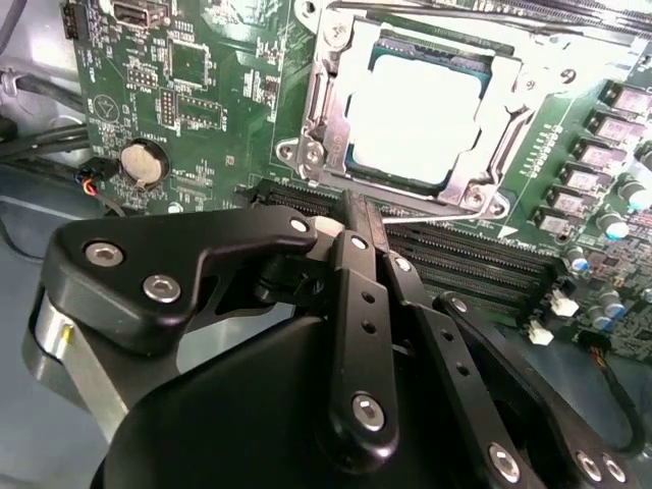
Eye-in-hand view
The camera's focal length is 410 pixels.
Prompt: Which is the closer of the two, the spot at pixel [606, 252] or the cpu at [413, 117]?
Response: the cpu at [413, 117]

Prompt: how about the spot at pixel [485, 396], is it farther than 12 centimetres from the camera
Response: nope

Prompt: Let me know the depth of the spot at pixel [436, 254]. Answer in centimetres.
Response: 19.0 centimetres

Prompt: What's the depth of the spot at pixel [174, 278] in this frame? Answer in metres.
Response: 0.077 metres

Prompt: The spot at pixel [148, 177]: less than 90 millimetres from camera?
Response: nope

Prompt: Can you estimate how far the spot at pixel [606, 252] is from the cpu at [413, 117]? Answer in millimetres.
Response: 107 millimetres

